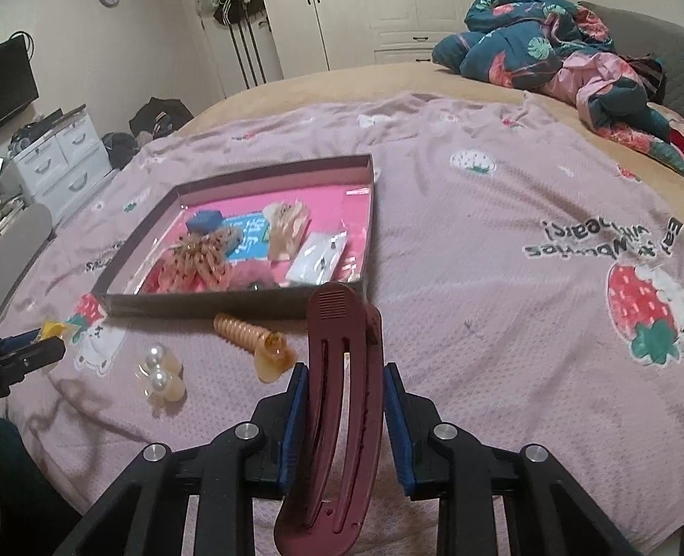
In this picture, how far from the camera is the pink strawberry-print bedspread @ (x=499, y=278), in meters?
0.229 m
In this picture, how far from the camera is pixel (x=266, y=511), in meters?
0.138 m
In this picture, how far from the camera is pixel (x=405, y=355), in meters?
0.199 m
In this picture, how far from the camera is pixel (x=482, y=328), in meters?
0.200 m
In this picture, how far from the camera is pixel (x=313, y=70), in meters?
2.206 m
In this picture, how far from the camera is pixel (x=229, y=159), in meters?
0.508 m
